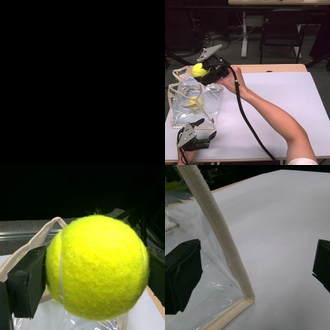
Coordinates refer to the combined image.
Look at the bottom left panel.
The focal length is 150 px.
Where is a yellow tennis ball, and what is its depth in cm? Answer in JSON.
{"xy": [97, 260], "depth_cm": 6.9}
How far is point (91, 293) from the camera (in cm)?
7.1
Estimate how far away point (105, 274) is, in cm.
6.9
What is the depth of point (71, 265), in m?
0.07
